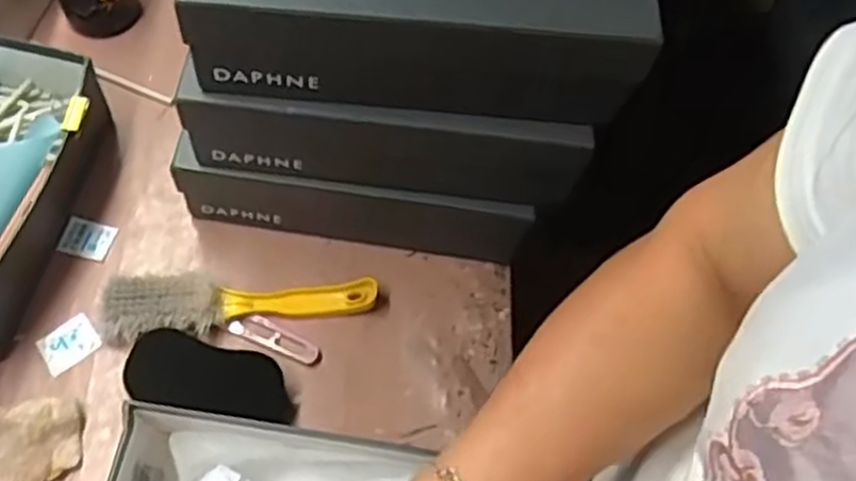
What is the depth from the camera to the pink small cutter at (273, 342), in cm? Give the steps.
Opposite edges: (233, 320), (319, 363)
Actual span across the line of sight ~ 8.1 cm
Span in pixels = sqrt((319 - 233)**2 + (363 - 320)**2) = 96 px
Focal length ~ 790 px
Depth = focal length * actual span / span in pixels = 790 * 8.1 / 96 = 66.7 cm
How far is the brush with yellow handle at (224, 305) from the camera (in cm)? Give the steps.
Opposite edges: (99, 314), (383, 296)
Actual span across the line of sight ~ 23.9 cm
Span in pixels = sqrt((383 - 99)**2 + (314 - 296)**2) = 285 px
Depth = focal length * actual span / span in pixels = 790 * 23.9 / 285 = 66.2 cm
